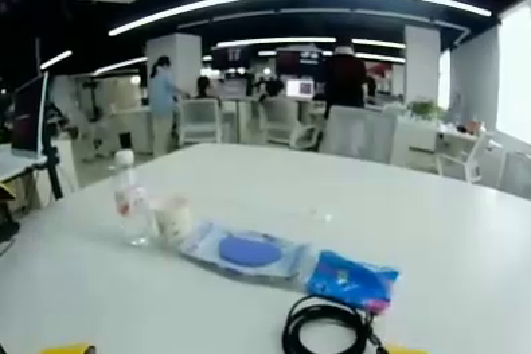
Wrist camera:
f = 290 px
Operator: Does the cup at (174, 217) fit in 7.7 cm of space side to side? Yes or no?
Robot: Yes.
